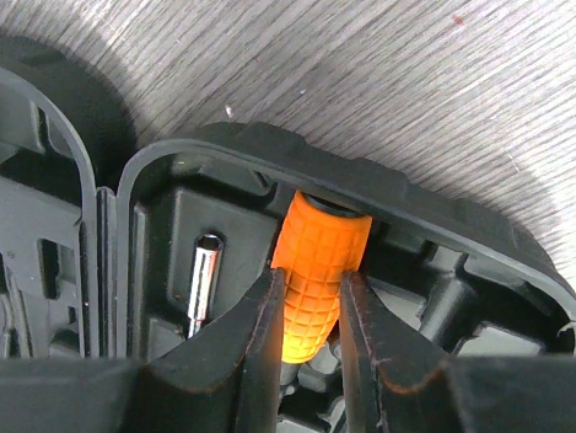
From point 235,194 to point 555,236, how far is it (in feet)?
0.338

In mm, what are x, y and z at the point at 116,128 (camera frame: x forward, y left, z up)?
(163, 57, 29)

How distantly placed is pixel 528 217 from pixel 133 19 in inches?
5.36

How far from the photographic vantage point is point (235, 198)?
0.527 feet

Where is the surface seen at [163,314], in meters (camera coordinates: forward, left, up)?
(0.182, 0.046, -0.036)

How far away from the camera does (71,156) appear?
17.6 cm

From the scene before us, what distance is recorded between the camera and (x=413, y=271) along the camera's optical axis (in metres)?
0.155

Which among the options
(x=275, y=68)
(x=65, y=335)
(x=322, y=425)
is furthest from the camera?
(x=65, y=335)

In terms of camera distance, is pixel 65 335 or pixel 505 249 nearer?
pixel 505 249

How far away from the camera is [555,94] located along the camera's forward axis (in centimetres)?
12.5

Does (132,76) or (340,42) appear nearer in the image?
(340,42)

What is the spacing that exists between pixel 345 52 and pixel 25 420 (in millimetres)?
125

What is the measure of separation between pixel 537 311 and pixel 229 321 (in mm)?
102

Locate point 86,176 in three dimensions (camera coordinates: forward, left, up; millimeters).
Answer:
(157, 64, 13)

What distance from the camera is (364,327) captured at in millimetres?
96

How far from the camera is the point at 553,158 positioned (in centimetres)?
13.3

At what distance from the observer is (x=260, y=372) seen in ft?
0.308

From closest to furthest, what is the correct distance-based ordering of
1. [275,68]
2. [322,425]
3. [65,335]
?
1. [275,68]
2. [322,425]
3. [65,335]

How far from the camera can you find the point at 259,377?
0.092m

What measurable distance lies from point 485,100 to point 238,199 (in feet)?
0.267

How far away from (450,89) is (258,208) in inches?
2.74

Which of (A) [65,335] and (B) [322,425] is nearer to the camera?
(B) [322,425]

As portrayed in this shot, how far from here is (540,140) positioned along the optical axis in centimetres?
13.2
